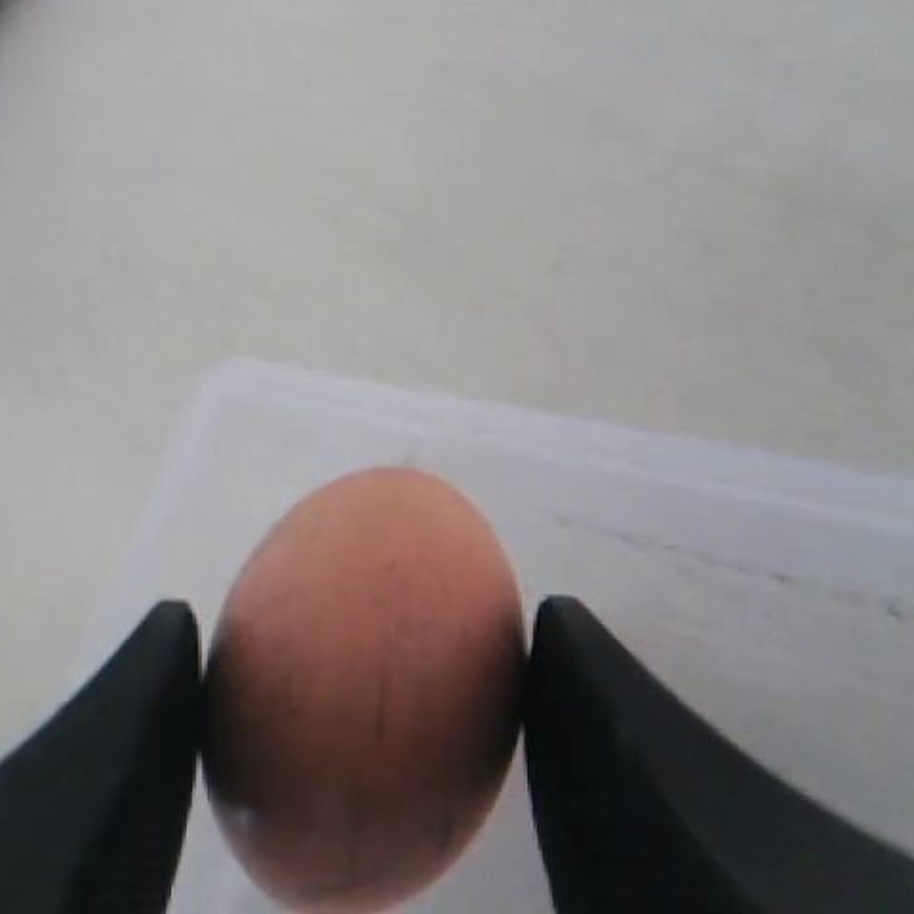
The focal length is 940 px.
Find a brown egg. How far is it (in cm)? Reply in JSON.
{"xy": [366, 661], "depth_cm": 9.9}
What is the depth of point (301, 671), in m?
0.10
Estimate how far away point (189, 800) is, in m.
0.10
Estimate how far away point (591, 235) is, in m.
0.21
